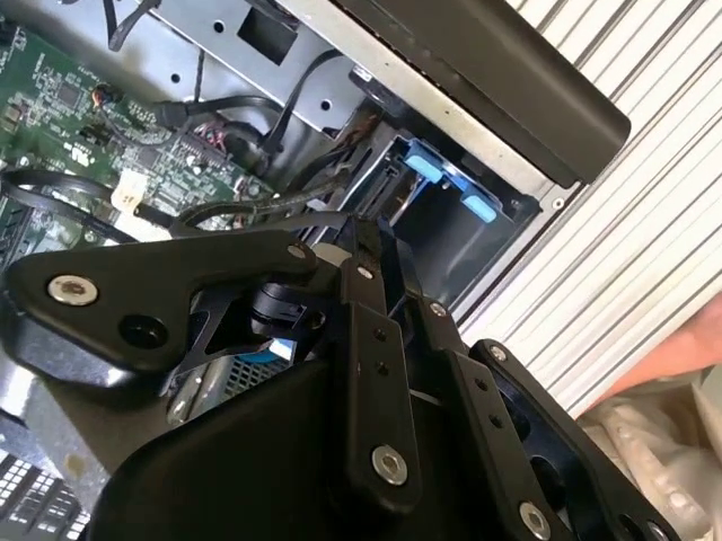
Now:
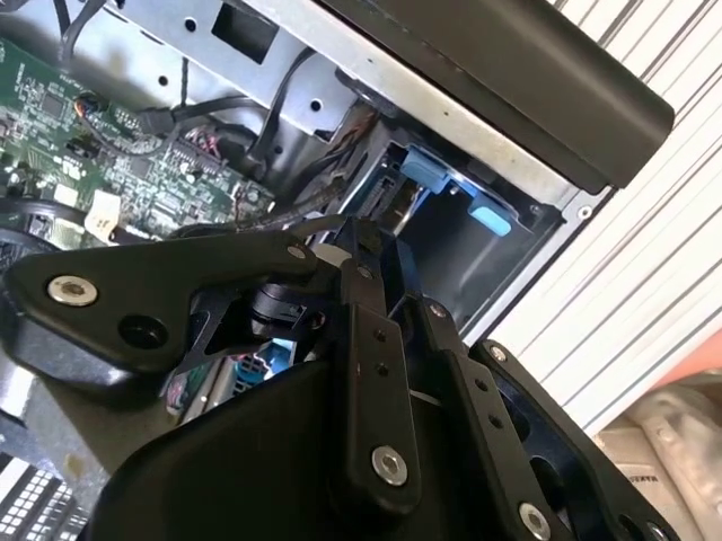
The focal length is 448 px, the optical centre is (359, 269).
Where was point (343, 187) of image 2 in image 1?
[349, 178]
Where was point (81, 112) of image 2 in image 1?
[98, 101]
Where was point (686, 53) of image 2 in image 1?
[643, 82]
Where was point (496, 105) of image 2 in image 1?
[488, 107]
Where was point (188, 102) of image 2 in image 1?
[200, 98]
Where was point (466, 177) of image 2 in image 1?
[459, 170]
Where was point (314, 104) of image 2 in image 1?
[324, 104]
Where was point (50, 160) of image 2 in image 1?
[60, 146]
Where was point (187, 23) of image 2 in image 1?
[216, 25]
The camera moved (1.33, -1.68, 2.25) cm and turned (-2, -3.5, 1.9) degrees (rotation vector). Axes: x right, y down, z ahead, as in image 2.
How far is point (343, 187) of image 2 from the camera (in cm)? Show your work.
In image 1: (349, 178)
Lens distortion: small
With the camera's turn undone = (349, 178) rotated by (2, 3.5, -1.9) degrees = (373, 161)
Shift in x = 373 - 343 = 30 px
Pixels from centre = 373 - 359 = 14 px
Depth = (focal length * move right - pixels from centre * move ahead) / shift = (448 * 1.33 - 14 * 2.25) / 30 = (595.84 - 31.5) / 30 = 564.34 / 30 = 18.8 cm
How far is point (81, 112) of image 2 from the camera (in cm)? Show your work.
In image 1: (98, 101)
Lens distortion: small
With the camera's turn undone = (98, 101) rotated by (2, 3.5, -1.9) degrees = (125, 97)
Shift in x = 125 - 81 = 44 px
Pixels from centre = 125 - 359 = -234 px
Depth = (focal length * move right - pixels from centre * move ahead) / shift = (448 * 1.33 - (-234) * 2.25) / 44 = (595.84 - (-526.5)) / 44 = 1122.34 / 44 = 25.5 cm
